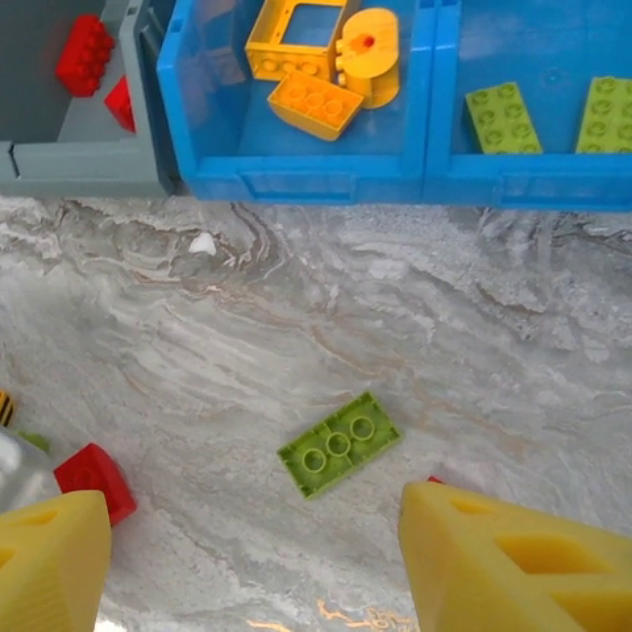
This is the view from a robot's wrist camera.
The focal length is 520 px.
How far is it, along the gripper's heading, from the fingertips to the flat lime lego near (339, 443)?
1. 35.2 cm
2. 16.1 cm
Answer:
2
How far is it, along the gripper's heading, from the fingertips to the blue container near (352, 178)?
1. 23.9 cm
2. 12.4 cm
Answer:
1
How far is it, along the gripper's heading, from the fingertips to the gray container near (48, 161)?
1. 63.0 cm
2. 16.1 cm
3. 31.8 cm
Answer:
3
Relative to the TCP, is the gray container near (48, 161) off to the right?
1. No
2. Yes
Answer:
1
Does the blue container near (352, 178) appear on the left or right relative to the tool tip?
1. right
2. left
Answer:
1
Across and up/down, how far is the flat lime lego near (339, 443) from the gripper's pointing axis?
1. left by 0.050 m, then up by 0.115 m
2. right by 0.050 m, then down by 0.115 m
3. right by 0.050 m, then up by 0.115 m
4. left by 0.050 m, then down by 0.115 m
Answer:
2
